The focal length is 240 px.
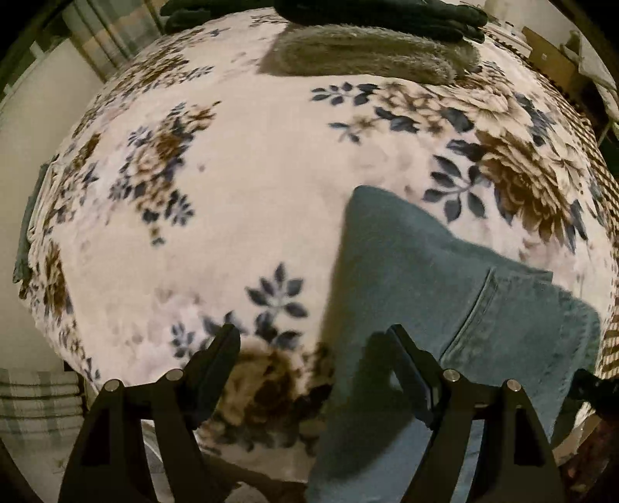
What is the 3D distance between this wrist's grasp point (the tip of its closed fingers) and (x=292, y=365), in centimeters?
10.2

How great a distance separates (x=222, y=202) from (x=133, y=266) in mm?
136

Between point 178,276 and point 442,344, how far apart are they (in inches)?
9.48

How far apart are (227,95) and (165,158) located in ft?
0.435

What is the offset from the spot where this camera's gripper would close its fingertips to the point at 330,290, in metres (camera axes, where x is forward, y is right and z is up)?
(0.076, 0.018, 0.010)

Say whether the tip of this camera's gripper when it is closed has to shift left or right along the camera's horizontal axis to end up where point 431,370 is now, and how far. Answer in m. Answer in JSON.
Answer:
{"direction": "right", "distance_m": 0.046}

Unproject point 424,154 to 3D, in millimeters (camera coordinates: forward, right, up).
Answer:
(206, 118, 111)

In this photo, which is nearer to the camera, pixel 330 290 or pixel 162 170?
pixel 330 290

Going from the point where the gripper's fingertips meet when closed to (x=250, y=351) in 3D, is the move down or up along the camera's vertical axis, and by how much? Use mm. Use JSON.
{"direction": "down", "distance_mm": 53}

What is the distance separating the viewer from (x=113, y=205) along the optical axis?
250 mm

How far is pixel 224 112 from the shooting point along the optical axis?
0.264 m

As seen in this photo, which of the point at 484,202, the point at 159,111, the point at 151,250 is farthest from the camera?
the point at 159,111

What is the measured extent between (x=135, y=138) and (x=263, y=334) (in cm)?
40.2

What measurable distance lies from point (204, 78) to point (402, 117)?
0.359 meters

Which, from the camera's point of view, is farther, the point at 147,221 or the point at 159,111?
the point at 159,111

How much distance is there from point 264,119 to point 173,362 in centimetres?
30.6

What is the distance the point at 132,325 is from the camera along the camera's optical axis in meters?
0.227

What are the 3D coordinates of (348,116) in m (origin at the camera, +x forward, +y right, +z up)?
(0.230, 0.043, 0.165)

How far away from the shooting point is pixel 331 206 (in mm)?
207

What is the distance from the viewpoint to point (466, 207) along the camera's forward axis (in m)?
0.189

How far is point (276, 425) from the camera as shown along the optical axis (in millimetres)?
192

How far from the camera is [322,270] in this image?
205mm

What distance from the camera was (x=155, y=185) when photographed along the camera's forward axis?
24.3cm

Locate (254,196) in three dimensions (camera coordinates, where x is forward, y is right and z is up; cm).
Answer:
(21.9, -5.5, 6.4)

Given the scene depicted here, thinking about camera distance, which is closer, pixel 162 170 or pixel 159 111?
pixel 162 170

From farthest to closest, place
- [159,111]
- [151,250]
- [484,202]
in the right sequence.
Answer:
[159,111], [151,250], [484,202]

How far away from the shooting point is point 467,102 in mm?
219
